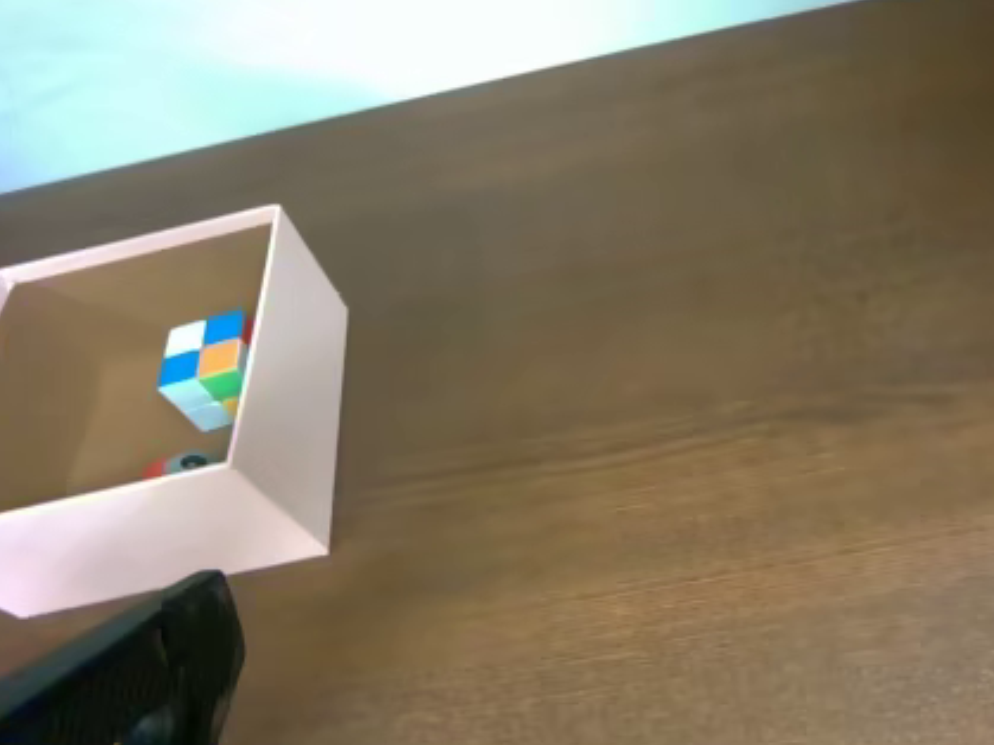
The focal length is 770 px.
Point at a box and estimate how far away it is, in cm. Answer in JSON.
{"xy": [24, 516], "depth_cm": 35.7}
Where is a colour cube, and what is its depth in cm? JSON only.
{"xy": [202, 371], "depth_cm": 46.2}
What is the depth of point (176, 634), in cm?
8.5
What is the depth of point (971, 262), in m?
0.486
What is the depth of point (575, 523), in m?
0.418
